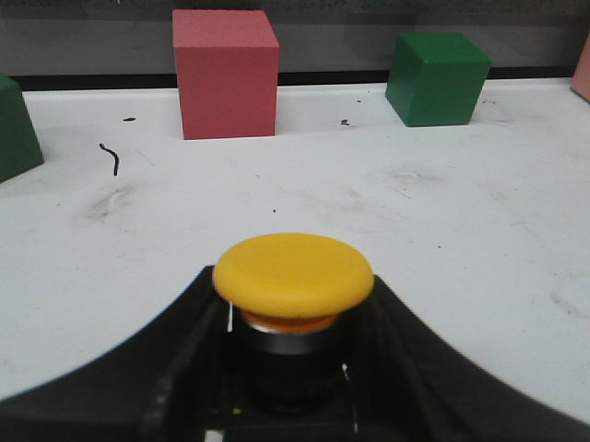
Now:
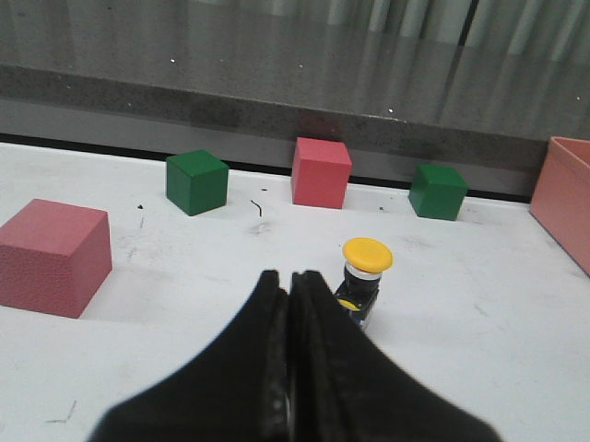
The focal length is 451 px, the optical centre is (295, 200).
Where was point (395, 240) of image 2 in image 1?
[376, 180]
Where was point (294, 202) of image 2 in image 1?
[186, 135]
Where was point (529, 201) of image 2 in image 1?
[571, 73]
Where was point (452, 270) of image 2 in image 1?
[488, 222]
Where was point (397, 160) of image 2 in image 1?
[361, 33]
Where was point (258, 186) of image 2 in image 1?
[118, 115]
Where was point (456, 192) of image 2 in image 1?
[472, 73]
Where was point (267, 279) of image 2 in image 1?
on the gripper
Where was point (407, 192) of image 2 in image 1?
[384, 87]
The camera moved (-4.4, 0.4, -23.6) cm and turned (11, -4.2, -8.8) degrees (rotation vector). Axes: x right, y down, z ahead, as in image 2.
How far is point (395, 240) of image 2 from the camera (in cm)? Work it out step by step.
Same point in image 1: (376, 180)
Lens distortion: small
Without the rotation = (376, 180) rotated by (-11, 4.2, 8.8) degrees = (407, 283)
Parallax in y = 283 - 240 = 43 px
Pixels from centre = 283 - 200 = 83 px
Depth = (focal length · move down - pixels from centre · move ahead) / parallax = (451 · 0.4 - 83 · (-23.6)) / 43 = (180.4 - (-1958.8)) / 43 = 2139.2 / 43 = 49.7 cm
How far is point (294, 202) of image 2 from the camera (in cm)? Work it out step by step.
Same point in image 1: (186, 135)
Lens distortion: small
Without the rotation = (186, 135) rotated by (-11, 4.2, 8.8) degrees = (226, 209)
Parallax in x = 226 - 294 = -68 px
Pixels from centre = 226 - 295 = -69 px
Depth = (focal length · move right - pixels from centre · move ahead) / parallax = (451 · (-4.4) - (-69) · (-23.6)) / (-68) = (-1984.4 - 1628.4) / (-68) = -3612.8 / (-68) = 53.1 cm
